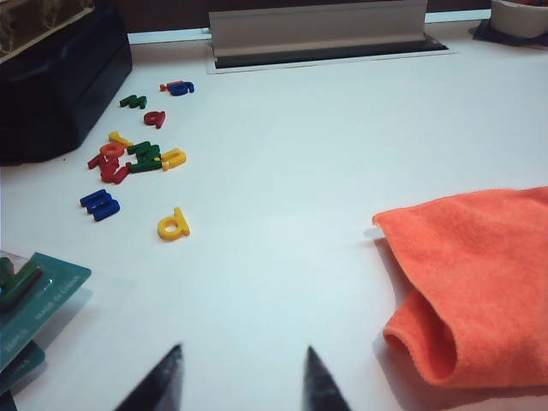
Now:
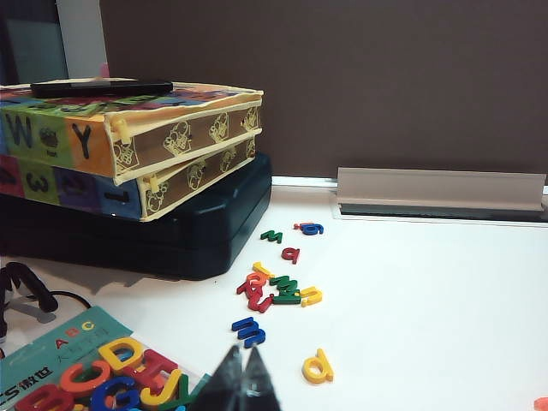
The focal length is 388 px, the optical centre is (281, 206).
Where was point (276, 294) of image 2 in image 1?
[135, 162]
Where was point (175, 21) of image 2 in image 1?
out of view
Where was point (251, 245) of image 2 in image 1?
[109, 114]
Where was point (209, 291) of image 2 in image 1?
[56, 171]
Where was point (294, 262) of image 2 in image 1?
[157, 126]
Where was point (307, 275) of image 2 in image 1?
[172, 138]
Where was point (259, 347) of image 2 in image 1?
[112, 217]
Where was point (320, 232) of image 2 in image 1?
[191, 90]
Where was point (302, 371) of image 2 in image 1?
[157, 231]
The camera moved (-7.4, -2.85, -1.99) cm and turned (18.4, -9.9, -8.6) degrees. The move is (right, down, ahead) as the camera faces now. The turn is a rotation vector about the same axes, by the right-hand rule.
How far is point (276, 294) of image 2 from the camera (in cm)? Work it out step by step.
In image 1: (135, 162)
Lens distortion: small
With the camera's turn undone = (135, 162) rotated by (-18.4, 9.9, 8.6) degrees = (206, 271)
Shift in x = 206 - 276 = -70 px
Pixels from centre = 206 - 281 = -75 px
Depth = (focal length · move right - pixels from centre · move ahead) / shift = (388 · (-7.4) - (-75) · (-1.99)) / (-70) = (-2871.2 - 149.25) / (-70) = -3020.45 / (-70) = 43.1 cm
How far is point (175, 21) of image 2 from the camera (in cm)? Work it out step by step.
In image 1: out of view, so can't triangulate
Depth by eye ≈ 65.0 cm
